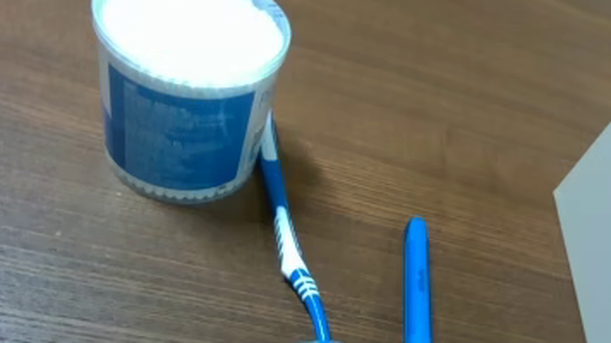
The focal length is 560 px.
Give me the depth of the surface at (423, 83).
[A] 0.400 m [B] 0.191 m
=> [A]
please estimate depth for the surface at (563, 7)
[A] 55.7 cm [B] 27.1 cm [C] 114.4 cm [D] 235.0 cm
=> [A]
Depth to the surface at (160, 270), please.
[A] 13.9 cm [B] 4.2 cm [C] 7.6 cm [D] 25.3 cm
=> [D]
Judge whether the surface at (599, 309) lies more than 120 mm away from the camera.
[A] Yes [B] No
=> [A]
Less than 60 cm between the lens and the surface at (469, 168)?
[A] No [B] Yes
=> [B]
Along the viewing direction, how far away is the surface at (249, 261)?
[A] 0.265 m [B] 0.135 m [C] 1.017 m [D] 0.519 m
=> [A]
